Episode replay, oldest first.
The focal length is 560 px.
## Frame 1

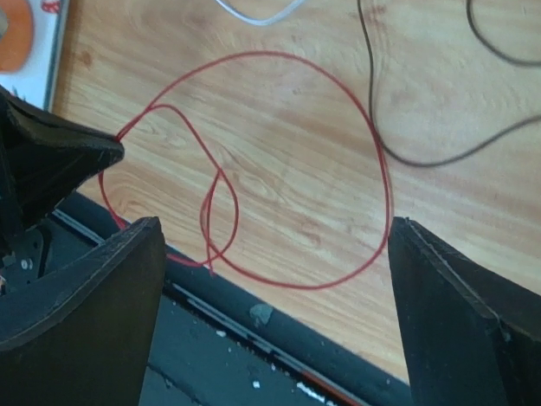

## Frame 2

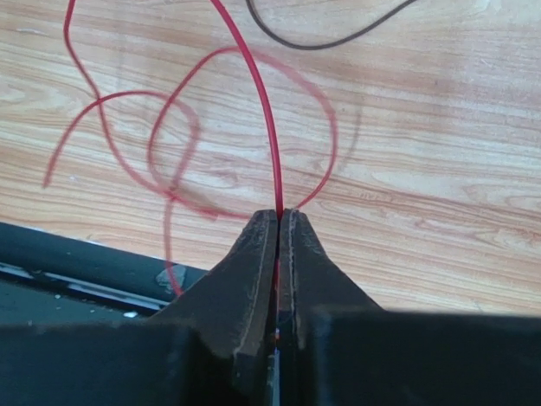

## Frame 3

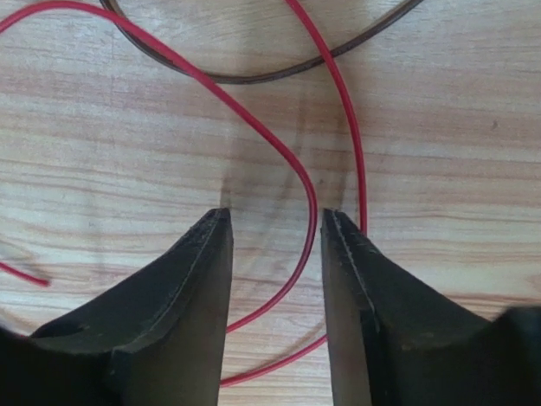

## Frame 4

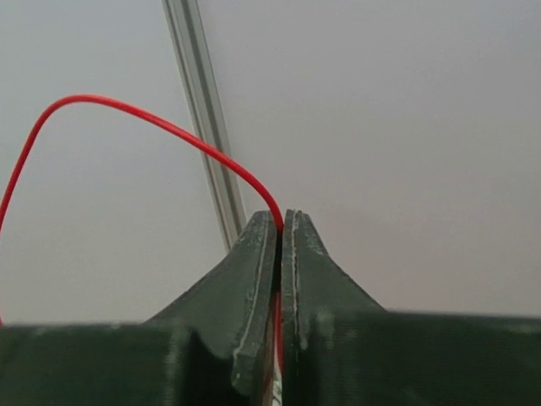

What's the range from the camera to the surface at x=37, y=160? Approximately 0.615m.
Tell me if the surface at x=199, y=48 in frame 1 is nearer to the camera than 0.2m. no
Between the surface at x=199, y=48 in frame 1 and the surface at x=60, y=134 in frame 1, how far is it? It comes to 0.138m.
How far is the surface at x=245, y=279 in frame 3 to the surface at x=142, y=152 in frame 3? About 0.050m apart.
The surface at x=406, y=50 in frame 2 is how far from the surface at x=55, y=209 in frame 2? ~0.219m
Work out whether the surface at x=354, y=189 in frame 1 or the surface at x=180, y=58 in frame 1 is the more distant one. The surface at x=180, y=58 in frame 1, it's more distant.
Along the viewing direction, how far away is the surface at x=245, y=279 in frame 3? 0.169m from the camera.
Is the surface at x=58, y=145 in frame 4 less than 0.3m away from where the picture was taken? no
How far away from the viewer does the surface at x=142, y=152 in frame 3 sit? Its depth is about 0.145m.
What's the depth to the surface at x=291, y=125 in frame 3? 0.140m or so.
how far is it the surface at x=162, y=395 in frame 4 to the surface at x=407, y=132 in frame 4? 0.472m
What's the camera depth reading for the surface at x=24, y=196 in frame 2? The surface at x=24, y=196 in frame 2 sits about 0.334m away.
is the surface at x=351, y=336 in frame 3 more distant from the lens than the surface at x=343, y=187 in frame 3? no
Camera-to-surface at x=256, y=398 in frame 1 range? 0.405m, roughly.
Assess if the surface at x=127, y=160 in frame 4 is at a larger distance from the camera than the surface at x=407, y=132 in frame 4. yes
